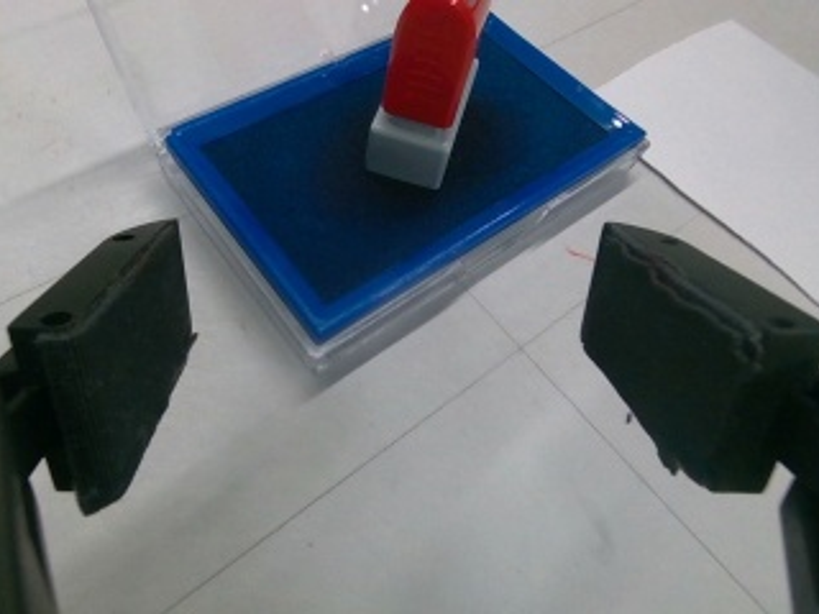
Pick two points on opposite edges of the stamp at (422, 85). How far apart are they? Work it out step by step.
True size ~ 2.2 cm
Endpoints: (386, 76), (467, 97)
Size in the image = sqrt((467 - 386)**2 + (97 - 76)**2) = 84 px
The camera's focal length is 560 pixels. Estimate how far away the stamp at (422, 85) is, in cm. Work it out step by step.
Depth = focal length * true size / size in the image = 560 * 2.2 / 84 = 14.7 cm
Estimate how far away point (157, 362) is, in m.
0.094
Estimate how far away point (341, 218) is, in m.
0.156
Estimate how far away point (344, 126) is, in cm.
17.4
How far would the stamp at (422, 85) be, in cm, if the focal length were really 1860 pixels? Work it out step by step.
Depth = focal length * true size / size in the image = 1860 * 2.2 / 84 = 48.7 cm
